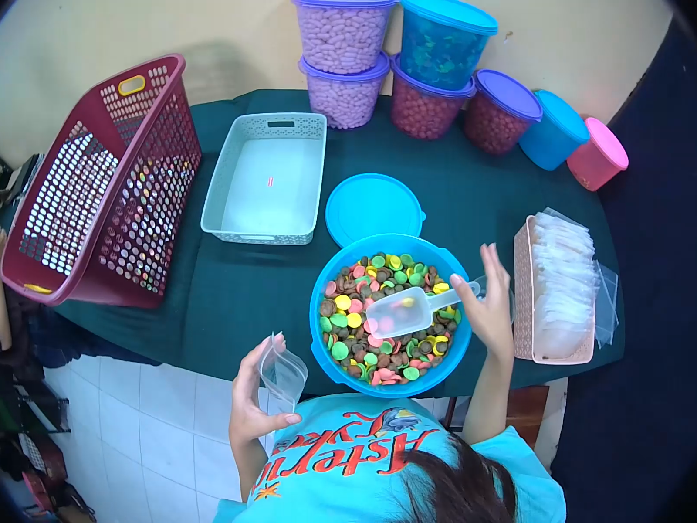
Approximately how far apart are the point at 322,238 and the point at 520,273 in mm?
438

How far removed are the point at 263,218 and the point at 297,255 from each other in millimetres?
111

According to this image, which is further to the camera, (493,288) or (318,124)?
(318,124)

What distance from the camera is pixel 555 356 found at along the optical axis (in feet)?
1.51

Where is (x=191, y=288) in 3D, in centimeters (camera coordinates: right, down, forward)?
(-32.7, 5.8, 48.9)

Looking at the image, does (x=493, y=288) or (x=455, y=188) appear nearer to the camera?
(x=493, y=288)

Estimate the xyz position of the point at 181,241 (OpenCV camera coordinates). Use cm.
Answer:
(-37.7, -4.3, 52.1)

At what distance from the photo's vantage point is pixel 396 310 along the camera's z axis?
0.36 meters

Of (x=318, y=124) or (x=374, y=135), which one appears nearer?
(x=318, y=124)

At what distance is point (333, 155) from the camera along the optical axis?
0.62m

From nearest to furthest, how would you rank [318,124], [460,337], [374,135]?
[460,337] → [318,124] → [374,135]

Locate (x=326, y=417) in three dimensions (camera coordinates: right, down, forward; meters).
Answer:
(-0.028, 0.212, 0.318)

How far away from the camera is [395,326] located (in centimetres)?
35.3

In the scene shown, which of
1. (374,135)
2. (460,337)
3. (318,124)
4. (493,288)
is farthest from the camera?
(374,135)

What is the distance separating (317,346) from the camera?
0.31 m

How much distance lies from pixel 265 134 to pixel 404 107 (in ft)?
1.16

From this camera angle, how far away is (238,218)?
1.761 feet

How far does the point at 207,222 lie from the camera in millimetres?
462

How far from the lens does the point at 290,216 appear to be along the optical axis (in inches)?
21.31

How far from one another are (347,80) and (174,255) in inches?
21.45

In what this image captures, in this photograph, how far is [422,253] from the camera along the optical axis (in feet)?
1.22

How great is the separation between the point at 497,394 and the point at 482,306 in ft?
0.40

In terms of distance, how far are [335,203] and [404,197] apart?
152 mm
